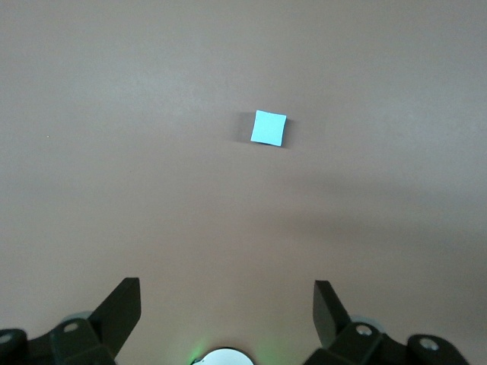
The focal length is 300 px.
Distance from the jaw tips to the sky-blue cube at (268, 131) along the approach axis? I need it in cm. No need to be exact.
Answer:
41
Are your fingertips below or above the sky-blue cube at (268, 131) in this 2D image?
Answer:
below
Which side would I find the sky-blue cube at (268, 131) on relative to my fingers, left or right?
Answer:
right
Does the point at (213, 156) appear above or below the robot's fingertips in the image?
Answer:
above
